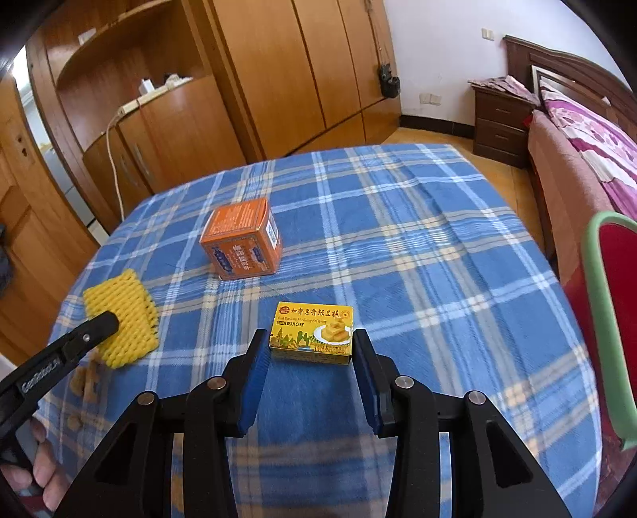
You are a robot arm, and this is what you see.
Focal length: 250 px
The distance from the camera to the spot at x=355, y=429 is 10.6 cm.
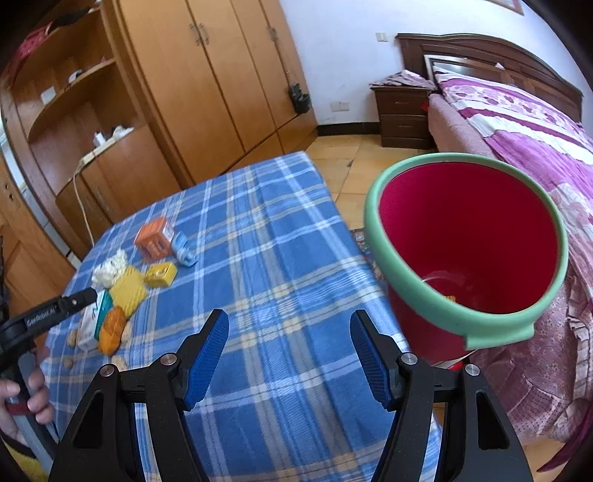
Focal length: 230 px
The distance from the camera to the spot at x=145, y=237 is 26.7 cm.
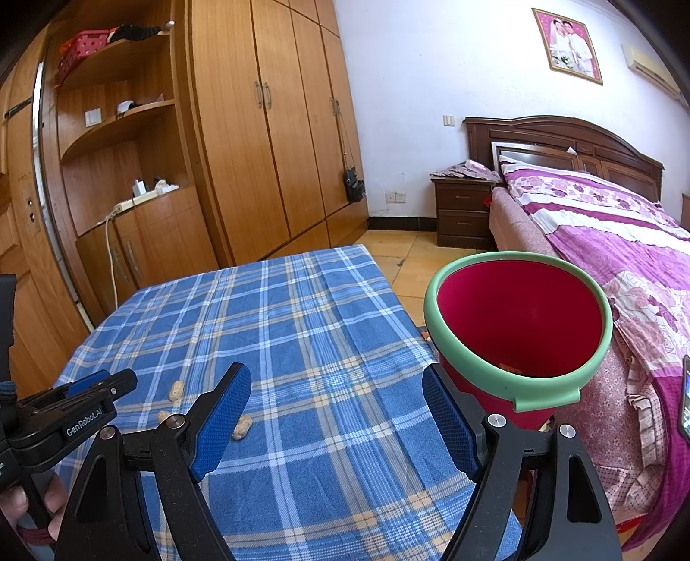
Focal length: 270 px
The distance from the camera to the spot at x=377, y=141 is 194.2 cm.
